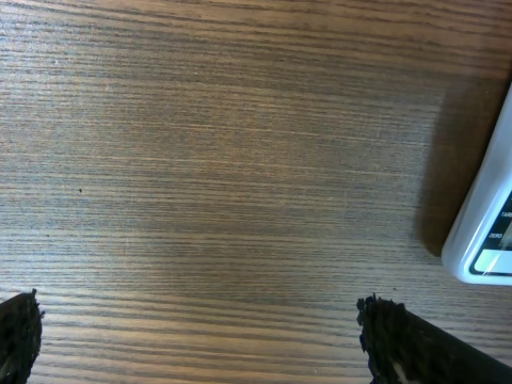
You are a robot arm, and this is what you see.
Query: The scale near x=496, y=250: left or right of the hand?
Result: Right
Query: How far ahead, along the approach direction, is the scale from the gripper fingers?
Result: Roughly 5.4 cm
